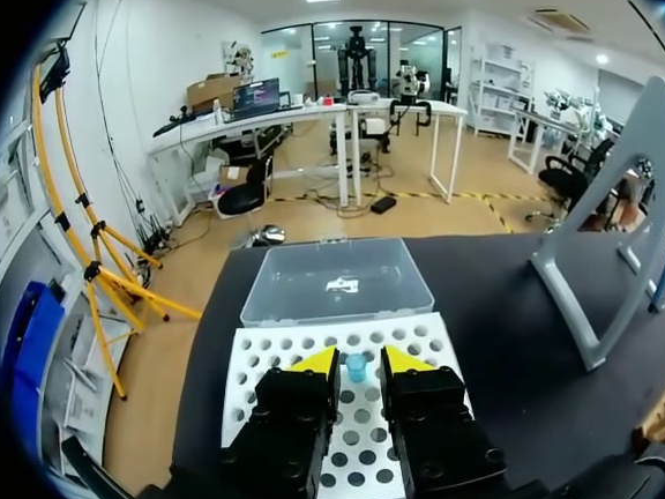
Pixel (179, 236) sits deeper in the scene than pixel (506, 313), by 5.3 feet.
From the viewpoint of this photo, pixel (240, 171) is 5.4 feet away.
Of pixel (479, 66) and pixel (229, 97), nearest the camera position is pixel (229, 97).
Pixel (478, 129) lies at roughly 11.1 feet from the camera.
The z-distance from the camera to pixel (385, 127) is 8.8 feet.
